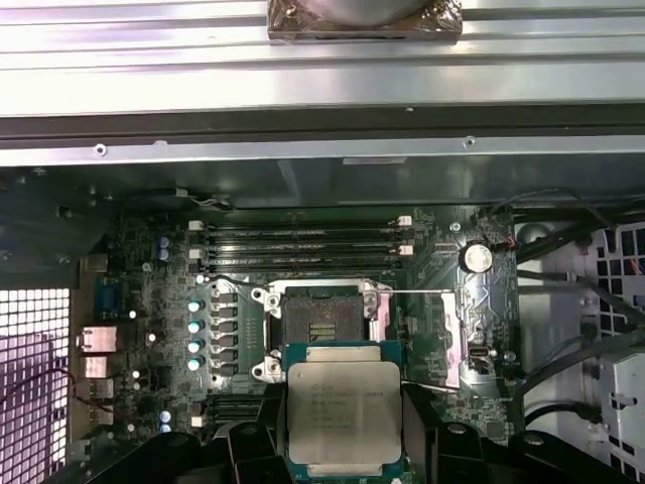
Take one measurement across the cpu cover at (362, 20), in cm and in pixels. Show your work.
Physical span ≈ 15.5 cm
Endpoints: (269, 20), (462, 20)
Apparent span = 462 - 269 = 193 px
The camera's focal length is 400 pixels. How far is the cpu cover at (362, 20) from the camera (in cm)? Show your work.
Depth = focal length · physical span / apparent span = 400 · 15.5 / 193 = 32.1 cm
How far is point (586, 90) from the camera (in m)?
0.316
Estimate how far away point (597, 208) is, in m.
0.296
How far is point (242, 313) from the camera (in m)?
0.292
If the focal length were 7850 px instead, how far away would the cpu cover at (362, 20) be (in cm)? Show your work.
Depth = focal length · physical span / apparent span = 7850 · 15.5 / 193 = 630.4 cm
